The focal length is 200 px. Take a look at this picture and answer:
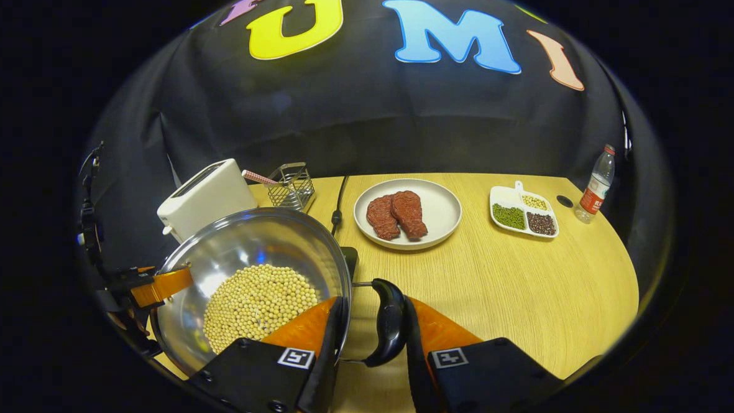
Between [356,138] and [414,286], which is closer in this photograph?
[414,286]

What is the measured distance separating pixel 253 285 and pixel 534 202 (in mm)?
556

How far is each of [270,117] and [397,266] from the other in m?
0.545

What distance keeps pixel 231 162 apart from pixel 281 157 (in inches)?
8.49

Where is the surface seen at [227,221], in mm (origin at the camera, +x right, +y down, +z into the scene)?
(-186, 19, 219)

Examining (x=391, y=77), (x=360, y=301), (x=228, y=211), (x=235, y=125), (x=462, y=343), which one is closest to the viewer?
(x=462, y=343)

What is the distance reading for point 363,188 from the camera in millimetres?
478

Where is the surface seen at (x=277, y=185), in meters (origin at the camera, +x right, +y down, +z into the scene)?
(-0.178, -0.050, 0.369)

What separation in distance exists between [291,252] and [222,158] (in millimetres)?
594

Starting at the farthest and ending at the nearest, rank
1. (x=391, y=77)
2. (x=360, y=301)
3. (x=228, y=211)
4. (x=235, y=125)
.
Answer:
(x=235, y=125)
(x=391, y=77)
(x=228, y=211)
(x=360, y=301)

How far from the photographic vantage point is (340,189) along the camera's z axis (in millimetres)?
471

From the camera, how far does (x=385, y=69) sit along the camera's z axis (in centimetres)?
37.4

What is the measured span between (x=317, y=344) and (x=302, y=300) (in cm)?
12.1

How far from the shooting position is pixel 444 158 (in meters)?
0.504

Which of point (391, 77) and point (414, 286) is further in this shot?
point (391, 77)

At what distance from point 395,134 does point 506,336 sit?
52.5cm

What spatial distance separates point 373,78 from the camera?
39.2 cm

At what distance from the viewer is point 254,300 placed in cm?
17.8

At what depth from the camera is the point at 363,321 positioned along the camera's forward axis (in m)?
0.209

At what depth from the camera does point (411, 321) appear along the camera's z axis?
0.095 meters

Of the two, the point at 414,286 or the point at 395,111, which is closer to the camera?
the point at 414,286

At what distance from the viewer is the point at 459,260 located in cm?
27.9

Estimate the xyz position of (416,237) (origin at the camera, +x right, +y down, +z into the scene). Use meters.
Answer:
(0.082, 0.057, 0.318)
